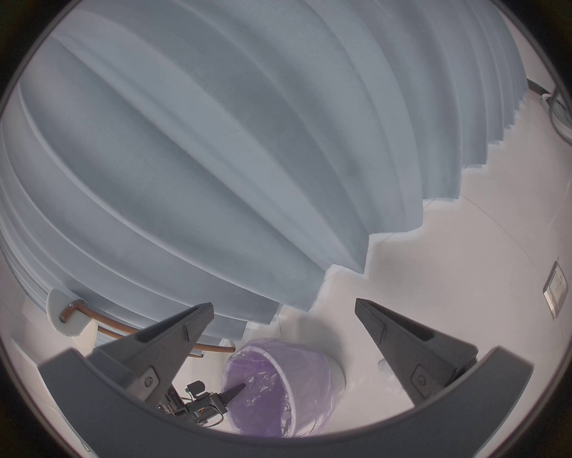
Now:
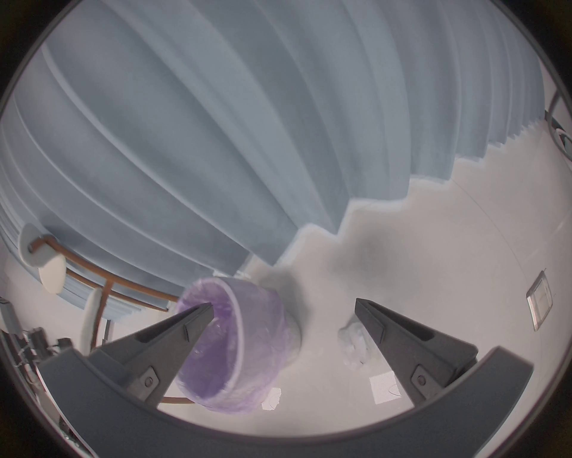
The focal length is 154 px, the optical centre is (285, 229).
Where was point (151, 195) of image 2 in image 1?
[182, 268]
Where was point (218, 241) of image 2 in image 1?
[251, 296]
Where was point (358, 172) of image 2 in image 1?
[374, 211]
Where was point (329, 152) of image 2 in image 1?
[345, 203]
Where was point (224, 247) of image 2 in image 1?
[257, 300]
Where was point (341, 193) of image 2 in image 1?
[361, 233]
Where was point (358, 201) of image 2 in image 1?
[377, 236]
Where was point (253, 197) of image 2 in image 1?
[282, 258]
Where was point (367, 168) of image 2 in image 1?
[382, 208]
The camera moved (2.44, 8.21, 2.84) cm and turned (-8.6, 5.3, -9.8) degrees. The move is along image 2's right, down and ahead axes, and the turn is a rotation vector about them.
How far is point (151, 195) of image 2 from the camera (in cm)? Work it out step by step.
In image 1: (182, 268)
Lens distortion: too large to triangulate
Depth by eye ~ 29.1 cm
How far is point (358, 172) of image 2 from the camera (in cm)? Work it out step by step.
In image 1: (374, 211)
Lens distortion: too large to triangulate
Depth by eye ~ 36.6 cm
